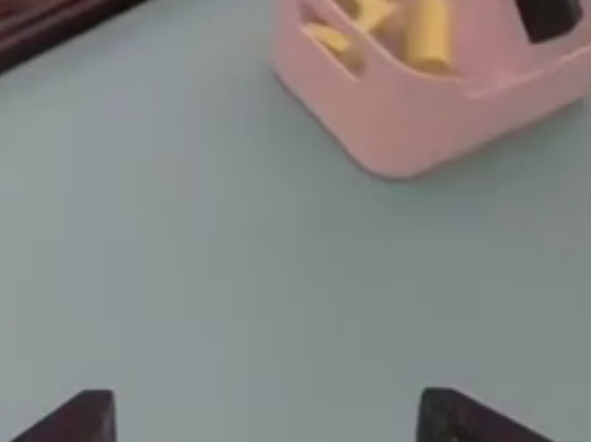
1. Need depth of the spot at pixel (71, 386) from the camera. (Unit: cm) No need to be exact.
36 cm
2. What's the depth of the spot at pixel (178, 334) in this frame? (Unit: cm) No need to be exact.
39 cm
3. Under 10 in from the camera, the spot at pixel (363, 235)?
no
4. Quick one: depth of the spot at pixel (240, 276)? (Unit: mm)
420 mm
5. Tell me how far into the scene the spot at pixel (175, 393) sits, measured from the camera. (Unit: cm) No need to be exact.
37 cm
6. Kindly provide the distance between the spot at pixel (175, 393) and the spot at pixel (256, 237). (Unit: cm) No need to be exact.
10 cm
